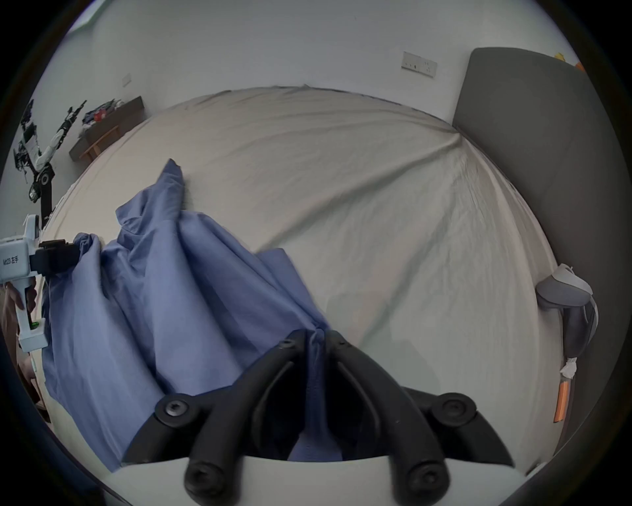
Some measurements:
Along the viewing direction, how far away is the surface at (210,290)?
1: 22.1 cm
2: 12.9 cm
2
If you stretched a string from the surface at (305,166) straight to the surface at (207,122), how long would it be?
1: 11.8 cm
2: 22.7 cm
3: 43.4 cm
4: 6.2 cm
3
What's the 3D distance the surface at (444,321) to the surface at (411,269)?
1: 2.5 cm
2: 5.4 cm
2
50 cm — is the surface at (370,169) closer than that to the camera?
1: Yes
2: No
1
